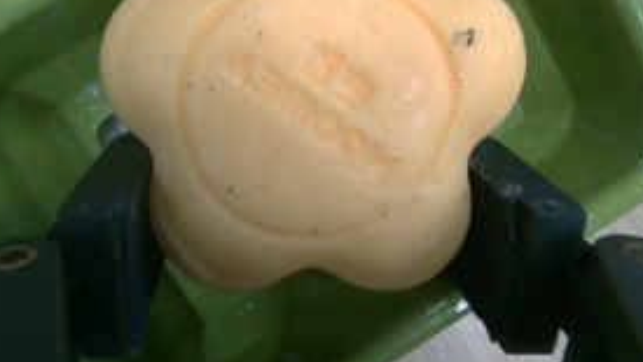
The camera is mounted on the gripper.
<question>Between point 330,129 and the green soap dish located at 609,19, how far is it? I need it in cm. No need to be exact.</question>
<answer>around 6cm</answer>
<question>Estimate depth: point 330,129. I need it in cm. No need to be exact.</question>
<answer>around 7cm</answer>
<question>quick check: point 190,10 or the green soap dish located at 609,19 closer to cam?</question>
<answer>point 190,10</answer>
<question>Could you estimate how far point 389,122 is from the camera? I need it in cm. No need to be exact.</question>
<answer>around 7cm</answer>
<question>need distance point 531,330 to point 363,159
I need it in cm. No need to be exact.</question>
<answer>around 4cm</answer>
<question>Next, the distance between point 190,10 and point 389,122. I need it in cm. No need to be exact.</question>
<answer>around 3cm</answer>
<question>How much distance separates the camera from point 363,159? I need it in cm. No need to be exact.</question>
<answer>around 7cm</answer>
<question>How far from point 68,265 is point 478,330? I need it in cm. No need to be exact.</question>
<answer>around 11cm</answer>
